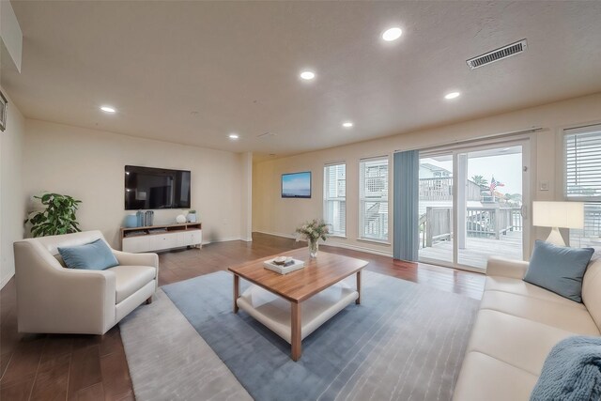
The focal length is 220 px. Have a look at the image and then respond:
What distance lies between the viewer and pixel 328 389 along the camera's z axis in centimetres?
139

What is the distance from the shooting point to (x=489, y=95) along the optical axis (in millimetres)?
2732

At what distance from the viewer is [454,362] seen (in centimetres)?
161

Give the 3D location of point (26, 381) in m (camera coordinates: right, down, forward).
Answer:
(-1.76, 1.17, 1.43)

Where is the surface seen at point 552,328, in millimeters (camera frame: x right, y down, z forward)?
(1515, 767, 1333)

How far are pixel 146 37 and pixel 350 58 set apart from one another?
172 cm

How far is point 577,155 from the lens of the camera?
281 cm

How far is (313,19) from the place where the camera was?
1.60 metres

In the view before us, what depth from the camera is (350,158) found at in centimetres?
520

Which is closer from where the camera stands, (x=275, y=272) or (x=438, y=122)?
(x=275, y=272)

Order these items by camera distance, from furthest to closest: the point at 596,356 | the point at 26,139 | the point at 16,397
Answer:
1. the point at 26,139
2. the point at 16,397
3. the point at 596,356

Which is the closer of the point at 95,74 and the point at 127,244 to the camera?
the point at 95,74

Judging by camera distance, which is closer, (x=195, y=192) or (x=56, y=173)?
(x=56, y=173)

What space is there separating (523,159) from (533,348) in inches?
125

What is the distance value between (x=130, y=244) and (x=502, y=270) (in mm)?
5650

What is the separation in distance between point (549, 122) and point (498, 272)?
2305 mm

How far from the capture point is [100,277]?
5.83ft

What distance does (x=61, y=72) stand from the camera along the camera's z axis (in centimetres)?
231

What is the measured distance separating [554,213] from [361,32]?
270cm

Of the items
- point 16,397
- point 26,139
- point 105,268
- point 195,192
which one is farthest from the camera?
point 195,192

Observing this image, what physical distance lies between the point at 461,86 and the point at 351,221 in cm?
328

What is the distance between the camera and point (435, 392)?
4.50ft

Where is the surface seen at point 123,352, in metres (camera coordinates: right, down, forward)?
(-1.36, 1.17, 1.70)
